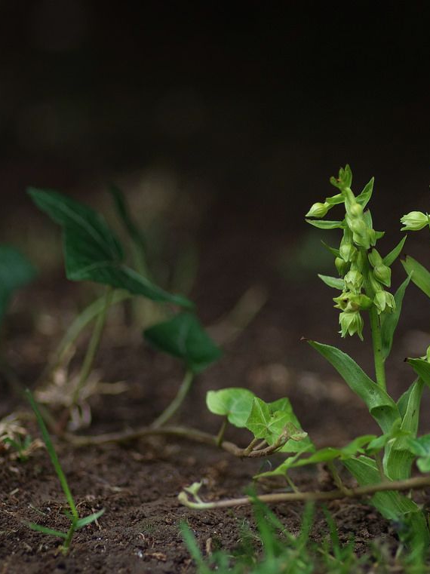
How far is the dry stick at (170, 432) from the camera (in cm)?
134.9
